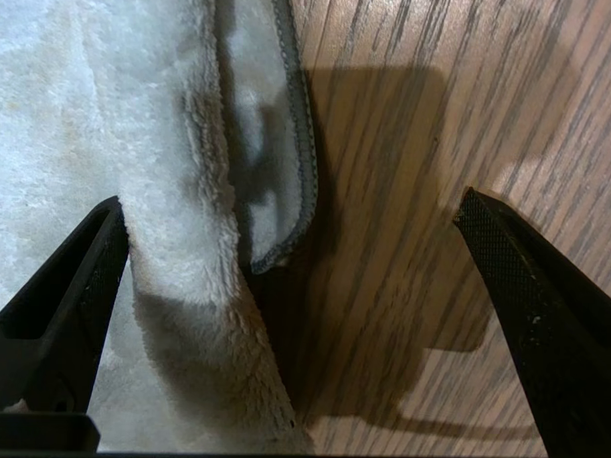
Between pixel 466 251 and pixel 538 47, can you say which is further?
pixel 466 251

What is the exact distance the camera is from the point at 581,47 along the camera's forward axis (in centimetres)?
11.5

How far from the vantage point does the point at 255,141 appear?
0.397 ft

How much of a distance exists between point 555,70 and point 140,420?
6.08 inches

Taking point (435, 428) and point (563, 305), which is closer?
point (563, 305)

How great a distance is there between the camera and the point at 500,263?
107 millimetres

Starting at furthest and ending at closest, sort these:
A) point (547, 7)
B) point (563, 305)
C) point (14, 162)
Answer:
point (14, 162), point (547, 7), point (563, 305)

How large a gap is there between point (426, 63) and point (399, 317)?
0.266ft

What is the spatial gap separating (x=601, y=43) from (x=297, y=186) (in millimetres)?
86

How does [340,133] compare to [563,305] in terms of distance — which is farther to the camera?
[340,133]

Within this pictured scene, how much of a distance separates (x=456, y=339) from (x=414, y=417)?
3.7 centimetres

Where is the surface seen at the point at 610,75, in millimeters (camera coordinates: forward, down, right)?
(117, -40, 78)

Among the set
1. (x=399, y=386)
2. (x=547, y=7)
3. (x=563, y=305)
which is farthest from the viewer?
(x=399, y=386)

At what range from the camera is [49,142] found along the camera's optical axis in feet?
0.43

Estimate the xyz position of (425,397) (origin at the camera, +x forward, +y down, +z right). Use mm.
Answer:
(160, 61, 43)

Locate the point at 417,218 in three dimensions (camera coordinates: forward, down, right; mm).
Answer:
(137, -4, 34)

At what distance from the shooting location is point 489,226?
11.4 centimetres

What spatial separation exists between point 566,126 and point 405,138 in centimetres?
4.2

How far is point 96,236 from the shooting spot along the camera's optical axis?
0.10 meters

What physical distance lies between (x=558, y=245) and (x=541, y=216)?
0.035 ft

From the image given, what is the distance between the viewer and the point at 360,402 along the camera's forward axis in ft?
0.54

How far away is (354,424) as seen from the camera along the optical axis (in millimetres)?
168

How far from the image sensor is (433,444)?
168 millimetres
